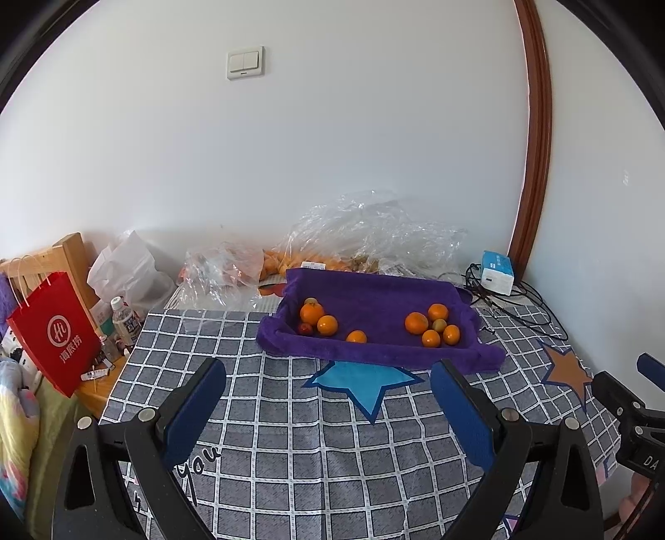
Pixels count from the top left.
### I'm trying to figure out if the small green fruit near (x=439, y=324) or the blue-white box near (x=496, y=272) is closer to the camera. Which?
The small green fruit sits closer.

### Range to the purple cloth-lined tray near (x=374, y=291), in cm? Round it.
It's about 53 cm away.

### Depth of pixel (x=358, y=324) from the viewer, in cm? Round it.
About 44 cm.

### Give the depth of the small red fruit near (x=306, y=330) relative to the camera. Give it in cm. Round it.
Around 41 cm.

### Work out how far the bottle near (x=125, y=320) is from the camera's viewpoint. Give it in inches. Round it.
17 in from the camera.

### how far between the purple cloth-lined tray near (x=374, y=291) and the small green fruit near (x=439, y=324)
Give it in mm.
Approximately 158 mm.

